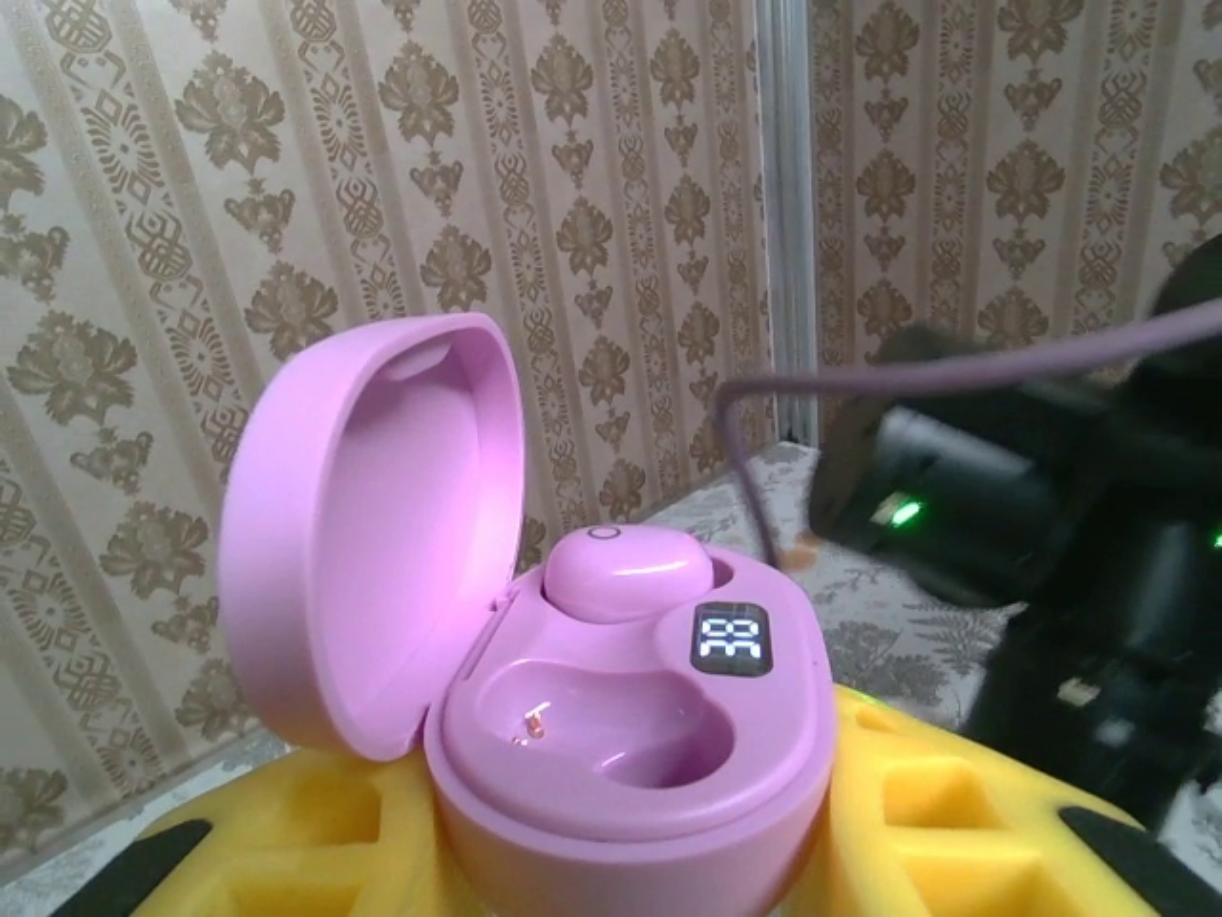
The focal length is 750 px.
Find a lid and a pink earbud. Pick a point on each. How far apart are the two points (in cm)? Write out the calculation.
Lid: pixel (371, 520), depth ≈ 8.0 cm
Pink earbud: pixel (608, 574), depth ≈ 8.8 cm
Offset across the image ≈ 2.6 cm
Depth offset = 8.8 - 8.0 = 0.8 cm
Straight-line distance = √(offset across the image² + depth offset²) = √(2.6² + 0.8²) = 2.7 cm
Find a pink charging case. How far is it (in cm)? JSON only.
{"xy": [621, 711], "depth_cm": 7.5}
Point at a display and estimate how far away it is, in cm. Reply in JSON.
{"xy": [732, 644], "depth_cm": 7.9}
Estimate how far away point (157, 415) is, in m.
0.509
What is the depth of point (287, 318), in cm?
55.2
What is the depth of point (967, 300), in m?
0.764
